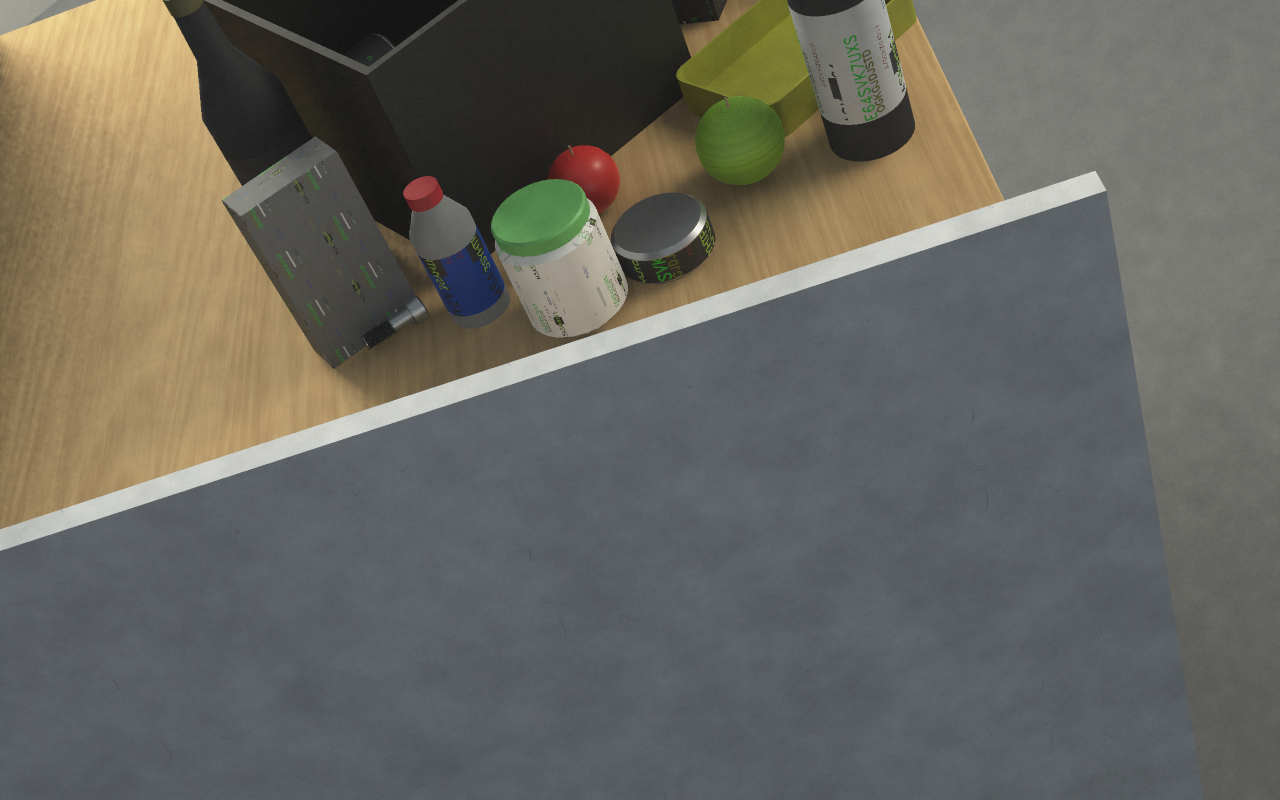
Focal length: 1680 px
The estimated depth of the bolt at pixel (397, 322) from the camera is 1.5 meters.
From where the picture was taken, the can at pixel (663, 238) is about 1.4 meters away.
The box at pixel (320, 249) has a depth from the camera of 1.4 meters.
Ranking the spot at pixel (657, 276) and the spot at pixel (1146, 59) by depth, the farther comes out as the spot at pixel (1146, 59).
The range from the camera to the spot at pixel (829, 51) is 1.4 meters.
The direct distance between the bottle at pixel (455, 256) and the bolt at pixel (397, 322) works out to 0.1 meters.
